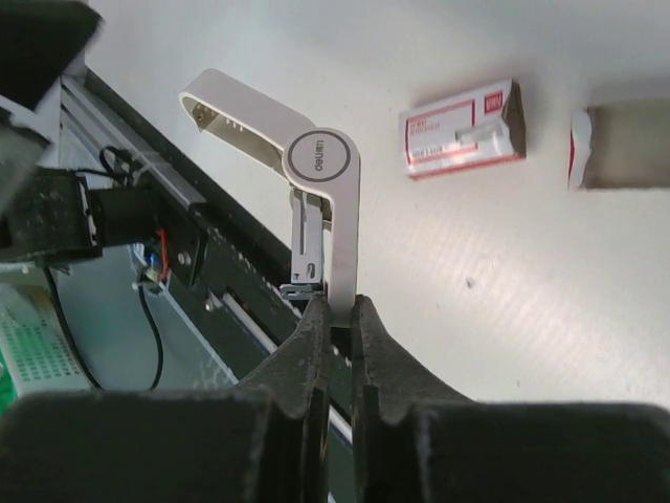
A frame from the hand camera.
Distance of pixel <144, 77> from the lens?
49.2 cm

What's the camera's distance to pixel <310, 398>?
7.1 cm

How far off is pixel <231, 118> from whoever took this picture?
16.0 cm

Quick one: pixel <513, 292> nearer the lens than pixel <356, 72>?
Yes

